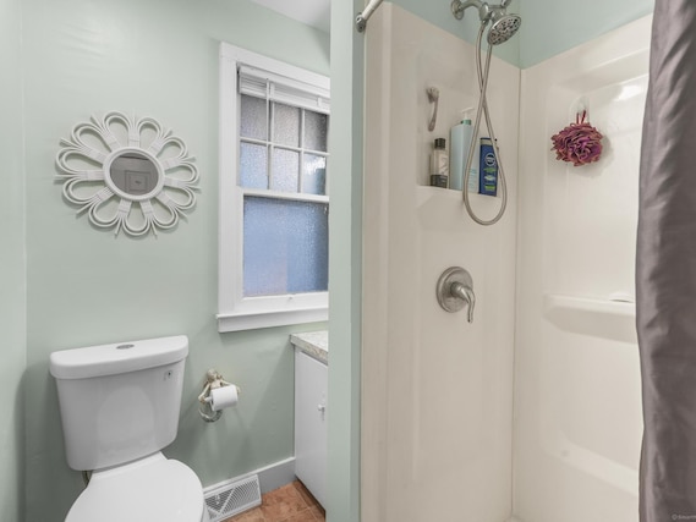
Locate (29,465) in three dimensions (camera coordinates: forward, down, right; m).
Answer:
(1.25, 0.77, -1.20)

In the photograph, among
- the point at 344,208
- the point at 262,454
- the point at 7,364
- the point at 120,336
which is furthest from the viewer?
the point at 262,454

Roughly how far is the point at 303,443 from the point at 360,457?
980mm

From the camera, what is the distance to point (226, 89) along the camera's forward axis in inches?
62.1

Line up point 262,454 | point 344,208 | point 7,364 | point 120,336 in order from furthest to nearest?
point 262,454 → point 120,336 → point 7,364 → point 344,208

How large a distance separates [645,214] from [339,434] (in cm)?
82

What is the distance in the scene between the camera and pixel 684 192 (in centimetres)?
43

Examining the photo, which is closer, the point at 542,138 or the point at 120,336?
the point at 542,138

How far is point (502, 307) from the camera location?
1210mm

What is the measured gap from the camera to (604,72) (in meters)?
1.01

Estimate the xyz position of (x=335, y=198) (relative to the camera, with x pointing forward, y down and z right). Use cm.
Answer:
(91, -17, -3)

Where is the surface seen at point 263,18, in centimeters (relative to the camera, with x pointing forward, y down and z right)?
(169, -123, -43)

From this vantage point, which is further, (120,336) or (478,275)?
(120,336)

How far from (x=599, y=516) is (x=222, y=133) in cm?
204

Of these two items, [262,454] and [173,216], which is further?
[262,454]

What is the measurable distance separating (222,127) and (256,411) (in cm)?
142

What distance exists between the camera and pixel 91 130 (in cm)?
132

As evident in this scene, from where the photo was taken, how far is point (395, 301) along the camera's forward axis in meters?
0.92

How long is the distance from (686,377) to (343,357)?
0.65 m

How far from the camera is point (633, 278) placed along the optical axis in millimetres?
982

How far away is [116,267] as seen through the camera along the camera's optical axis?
1.39 meters

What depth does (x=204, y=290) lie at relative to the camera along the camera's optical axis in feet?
5.19

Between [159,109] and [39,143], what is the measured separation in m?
0.45
